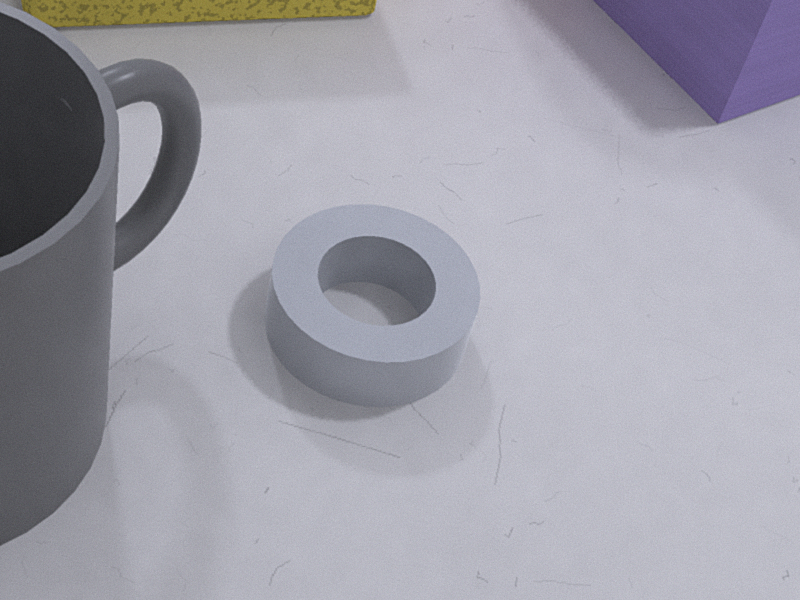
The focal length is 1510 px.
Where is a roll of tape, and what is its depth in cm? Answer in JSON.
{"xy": [359, 348], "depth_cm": 38.6}
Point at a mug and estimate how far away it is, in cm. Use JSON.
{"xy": [75, 254], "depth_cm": 30.1}
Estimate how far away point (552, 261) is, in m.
0.446
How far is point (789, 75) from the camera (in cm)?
50.4
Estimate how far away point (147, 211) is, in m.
0.385
